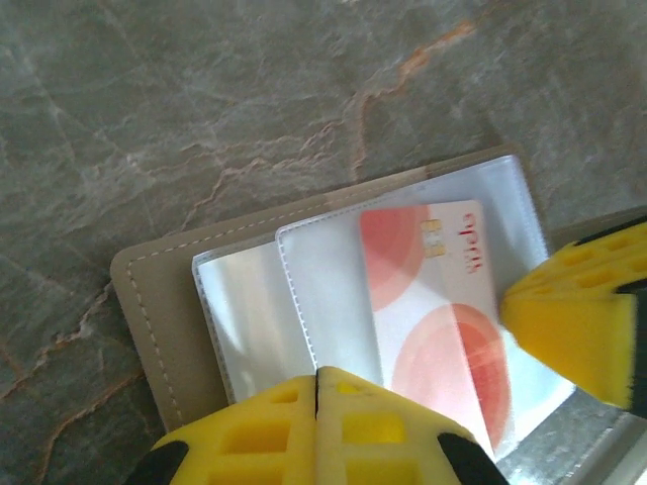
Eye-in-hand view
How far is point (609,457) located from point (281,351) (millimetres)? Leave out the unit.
180
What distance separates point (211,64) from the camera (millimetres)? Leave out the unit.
104
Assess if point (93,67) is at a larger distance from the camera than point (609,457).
No
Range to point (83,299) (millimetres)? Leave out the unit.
84
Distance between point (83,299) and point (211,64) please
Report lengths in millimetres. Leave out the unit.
66
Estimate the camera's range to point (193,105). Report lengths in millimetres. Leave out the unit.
101
